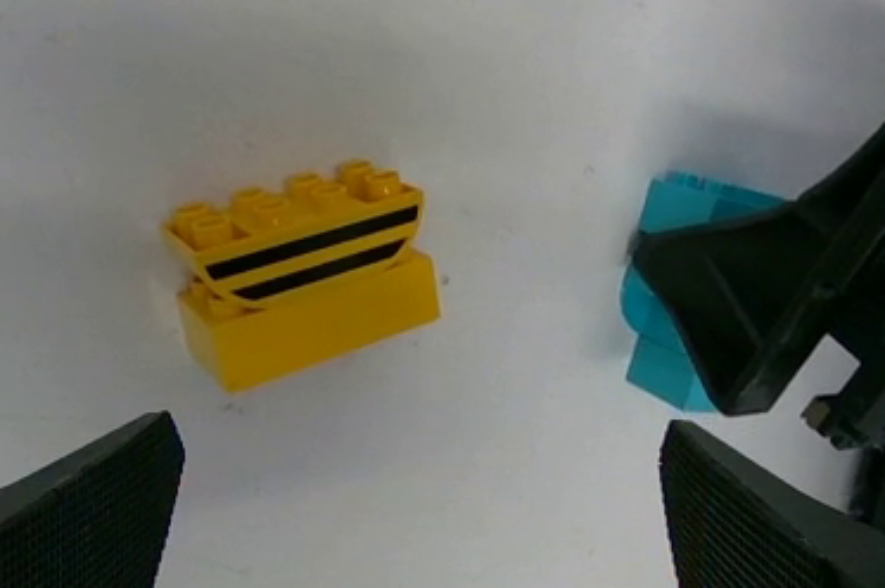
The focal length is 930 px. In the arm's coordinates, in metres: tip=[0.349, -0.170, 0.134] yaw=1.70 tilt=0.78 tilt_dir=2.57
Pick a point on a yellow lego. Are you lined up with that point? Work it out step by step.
Yellow lego: at (309, 269)
Where the gripper would land if lowered vertically: (226, 292)
Offset right in the image: about 0.022 m
Offset up in the image: about 0.003 m
Image right, in the arm's axes = (cos(yaw), sin(yaw)) = (cos(1.70), sin(1.70)) = (-0.129, 0.992)
Image up, in the arm's axes = (-sin(yaw), cos(yaw)) = (-0.992, -0.129)
Move = offset right * image right + offset up * image up = 0.022 * (-0.129, 0.992) + 0.003 * (-0.992, -0.129) = (-0.006, 0.021) m
Target = tip + move = (0.349, -0.170) + (-0.006, 0.021) = (0.343, -0.149) m
Distance to move = sqrt((-0.006)^2 + 0.021^2) = 0.022 m
Lined up (within 0.02 m)? 0.022 >= 0.02, so no
